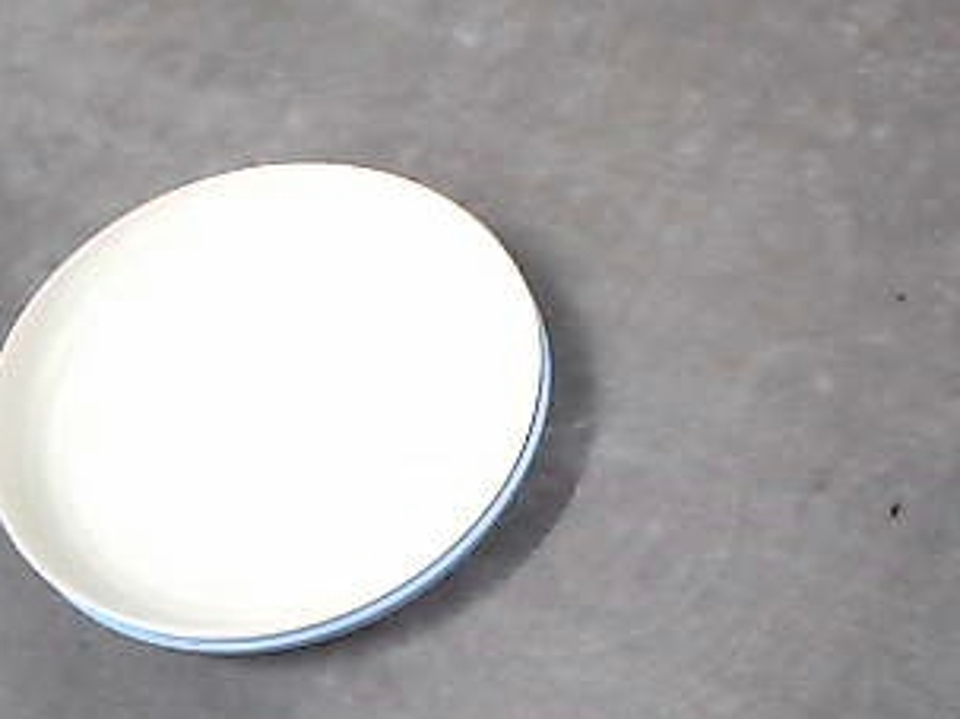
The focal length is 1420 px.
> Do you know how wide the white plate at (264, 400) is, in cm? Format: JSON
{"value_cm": 20}
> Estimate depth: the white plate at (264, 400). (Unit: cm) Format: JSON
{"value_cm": 53}
